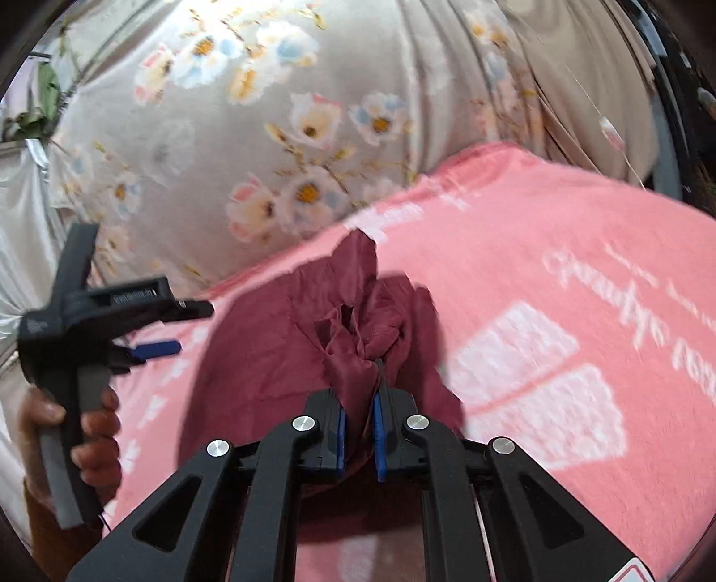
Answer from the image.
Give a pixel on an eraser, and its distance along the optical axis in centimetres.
Not in view.
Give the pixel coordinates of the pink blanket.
(515, 278)
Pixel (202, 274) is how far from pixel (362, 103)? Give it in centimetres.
76
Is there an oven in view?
No.
